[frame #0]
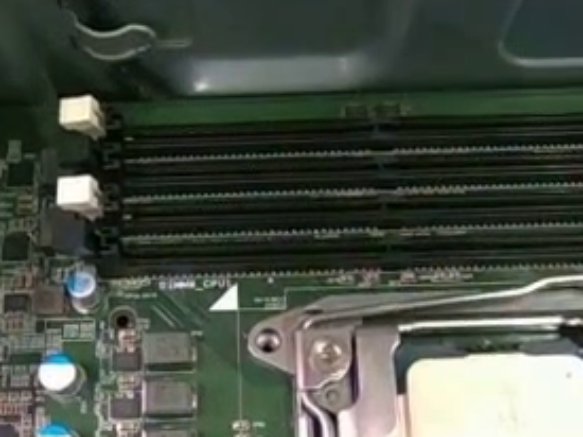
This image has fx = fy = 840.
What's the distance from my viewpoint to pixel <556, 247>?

Maybe 7.6 inches.

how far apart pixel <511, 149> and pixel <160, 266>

It's about 3.4 inches.

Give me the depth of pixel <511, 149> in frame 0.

Around 8.0 inches.

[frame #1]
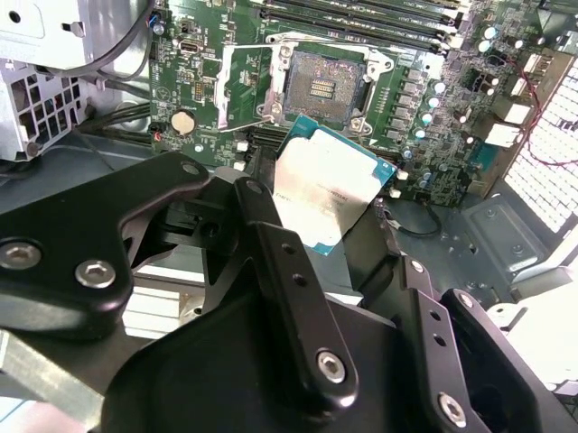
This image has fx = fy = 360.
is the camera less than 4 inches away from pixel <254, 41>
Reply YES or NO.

NO

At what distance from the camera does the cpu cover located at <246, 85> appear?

It's roughly 11.7 inches from the lens.

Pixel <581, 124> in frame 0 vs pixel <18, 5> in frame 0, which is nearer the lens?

Pixel <18, 5> in frame 0 is the nearer one.

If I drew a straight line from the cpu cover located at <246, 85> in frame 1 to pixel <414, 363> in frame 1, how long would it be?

10.6 inches or so.

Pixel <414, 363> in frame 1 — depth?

The depth is 3.0 inches.

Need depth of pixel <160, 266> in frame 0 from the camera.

Maybe 7.3 inches.

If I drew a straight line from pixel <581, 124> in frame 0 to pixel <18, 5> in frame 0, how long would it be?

Close to 5.2 inches.

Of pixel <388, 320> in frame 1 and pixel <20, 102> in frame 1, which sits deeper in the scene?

The farther one is pixel <20, 102> in frame 1.

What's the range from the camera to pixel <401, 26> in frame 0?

Depth: 7.6 inches.

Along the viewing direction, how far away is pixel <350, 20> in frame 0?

Roughly 7.5 inches.

